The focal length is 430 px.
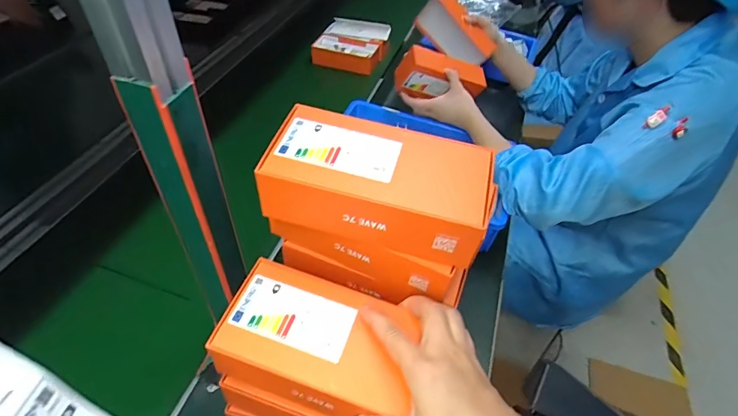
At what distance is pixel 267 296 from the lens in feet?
1.212

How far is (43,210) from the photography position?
0.833 meters

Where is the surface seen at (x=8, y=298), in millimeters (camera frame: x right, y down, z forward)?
(-627, 157, 751)

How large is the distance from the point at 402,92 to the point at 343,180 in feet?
2.148

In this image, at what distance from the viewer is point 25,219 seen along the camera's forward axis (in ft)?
2.685

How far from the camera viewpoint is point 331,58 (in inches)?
49.97

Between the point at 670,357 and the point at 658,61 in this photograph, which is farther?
the point at 670,357

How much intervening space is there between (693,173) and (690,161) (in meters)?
0.041

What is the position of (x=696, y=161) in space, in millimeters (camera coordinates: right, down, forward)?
(548, -79, 723)

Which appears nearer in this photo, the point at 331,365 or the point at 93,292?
the point at 331,365

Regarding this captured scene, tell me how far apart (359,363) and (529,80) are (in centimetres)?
99.5

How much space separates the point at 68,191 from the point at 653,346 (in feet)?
5.740

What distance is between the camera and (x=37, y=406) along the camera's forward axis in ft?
0.651

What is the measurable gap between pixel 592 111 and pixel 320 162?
32.38 inches

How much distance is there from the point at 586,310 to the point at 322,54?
0.990 meters

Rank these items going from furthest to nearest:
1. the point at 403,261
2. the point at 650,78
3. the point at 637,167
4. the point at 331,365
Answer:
1. the point at 650,78
2. the point at 637,167
3. the point at 403,261
4. the point at 331,365

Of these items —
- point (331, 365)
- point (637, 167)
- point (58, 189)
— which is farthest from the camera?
point (58, 189)

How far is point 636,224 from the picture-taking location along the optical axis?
2.748 ft

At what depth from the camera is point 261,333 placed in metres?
0.347

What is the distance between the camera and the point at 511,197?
73.9 cm

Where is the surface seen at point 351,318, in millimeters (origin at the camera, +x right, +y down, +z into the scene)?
(-15, 92, 360)

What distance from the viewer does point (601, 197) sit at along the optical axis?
27.41 inches

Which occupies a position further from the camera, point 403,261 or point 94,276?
point 94,276
